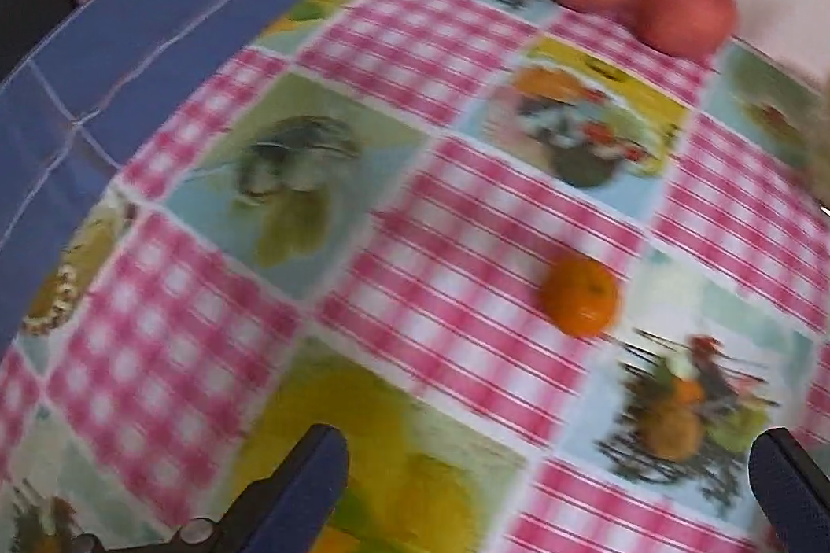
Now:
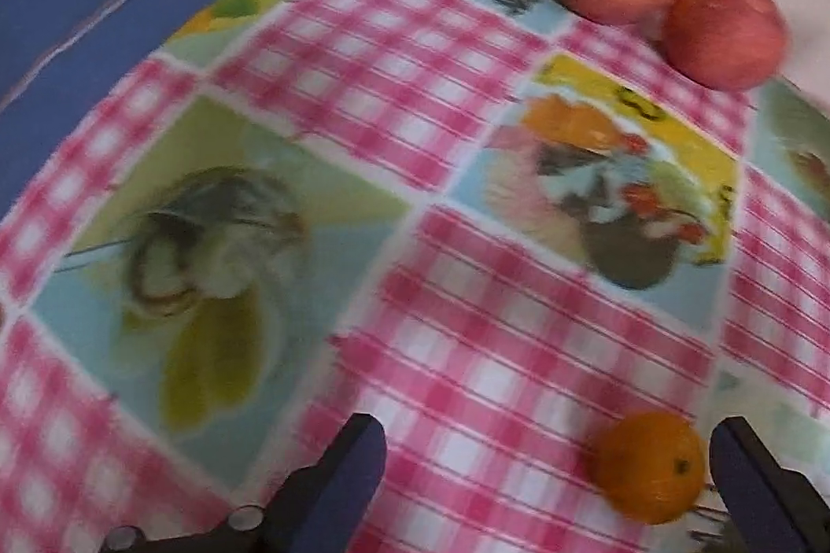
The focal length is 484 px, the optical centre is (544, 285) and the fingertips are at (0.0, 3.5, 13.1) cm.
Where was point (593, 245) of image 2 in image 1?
[556, 161]
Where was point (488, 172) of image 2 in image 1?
[484, 115]
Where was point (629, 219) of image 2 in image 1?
[586, 145]
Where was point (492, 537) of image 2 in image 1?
[468, 340]
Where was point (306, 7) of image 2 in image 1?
[359, 12]
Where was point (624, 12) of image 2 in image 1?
[599, 2]
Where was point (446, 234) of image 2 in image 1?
[453, 153]
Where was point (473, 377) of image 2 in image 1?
[464, 237]
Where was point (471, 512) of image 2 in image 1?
[455, 322]
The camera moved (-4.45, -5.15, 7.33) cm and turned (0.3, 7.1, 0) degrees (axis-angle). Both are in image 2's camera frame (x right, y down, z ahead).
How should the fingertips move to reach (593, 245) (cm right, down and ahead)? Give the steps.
Same point in image 1: (556, 161)
Lens distortion: small
Corrected for the turn = (556, 161) rotated by (-0.3, -7.1, 0) degrees = (496, 163)
Disparity in x = 496 − 593 = -97 px
Pixels from centre = 496 − 544 = -48 px
Depth = (focal length × move right − pixels from centre × move ahead) / disparity = (484 × (-4.45) − (-48) × 7.33) / (-97) = (-2153.8 − (-351.84)) / (-97) = -1801.96 / (-97) = 18.6 cm
Right of the camera = (x − centre x) × depth / focal length = (593 − 544) × 18.6 / 484 = 1.9 cm
Down from the camera = (y − centre y) × depth / focal length = (245 − 285) × 18.6 / 484 = -1.5 cm
Offset = (right, down, depth) − fingertips = (1.9, -1.5, 18.6) − (0.0, 3.5, 13.1) = (1.9, -5.0, 5.5) cm
Is that point where the fingertips would close? no
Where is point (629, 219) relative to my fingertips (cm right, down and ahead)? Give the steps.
Same point in image 1: (586, 145)
Lens distortion: small
Corrected for the turn = (586, 145) rotated by (-0.3, -7.1, 0) degrees = (526, 148)
Disparity in x = 526 − 629 = -103 px
Pixels from centre = 526 − 544 = -18 px
Depth = (focal length × move right − pixels from centre × move ahead) / disparity = (484 × (-4.45) − (-18) × 7.33) / (-103) = (-2153.8 − (-131.94)) / (-103) = -2021.86 / (-103) = 19.6 cm
Right of the camera = (x − centre x) × depth / focal length = (629 − 544) × 19.6 / 484 = 3.4 cm
Down from the camera = (y − centre y) × depth / focal length = (219 − 285) × 19.6 / 484 = -2.7 cm
Offset = (right, down, depth) − fingertips = (3.4, -2.7, 19.6) − (0.0, 3.5, 13.1) = (3.4, -6.2, 6.5) cm
Is that point where the fingertips would close? no
